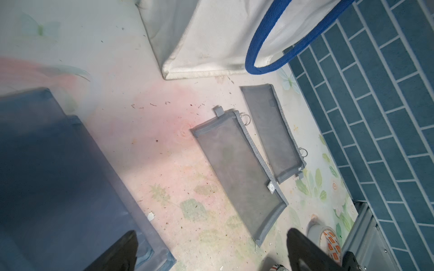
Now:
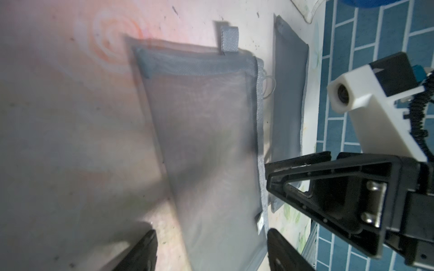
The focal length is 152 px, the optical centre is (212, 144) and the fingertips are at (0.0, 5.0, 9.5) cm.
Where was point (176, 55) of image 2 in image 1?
[203, 127]
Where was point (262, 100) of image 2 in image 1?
[244, 126]
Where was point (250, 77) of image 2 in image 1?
[234, 119]
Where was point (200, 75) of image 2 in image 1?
[213, 128]
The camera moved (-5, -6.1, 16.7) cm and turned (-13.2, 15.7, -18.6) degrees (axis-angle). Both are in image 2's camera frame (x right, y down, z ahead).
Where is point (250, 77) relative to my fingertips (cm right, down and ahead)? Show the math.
In image 1: (234, 119)
Lens distortion: small
Corrected for the turn = (234, 119) rotated by (13.2, -15.7, 18.6) degrees = (206, 84)
Parallax in x = 206 − 250 = -44 px
Pixels from centre = 206 − 212 = -6 px
Depth = (focal length × move right − pixels from centre × move ahead) ÷ parallax = (152 × (-5) − (-6) × 16.7) ÷ (-44) = (-760 − (-100.2)) ÷ (-44) = -659.8 ÷ (-44) = 15.0 cm
Right of the camera ≈ 3.8 cm
Down from the camera ≈ -6.3 cm
Offset = (right, down, depth) − fingertips = (3.8, -6.3, 15.0) − (0.0, 5.0, 9.5) = (3.8, -11.3, 5.5) cm
Between the fingers? no
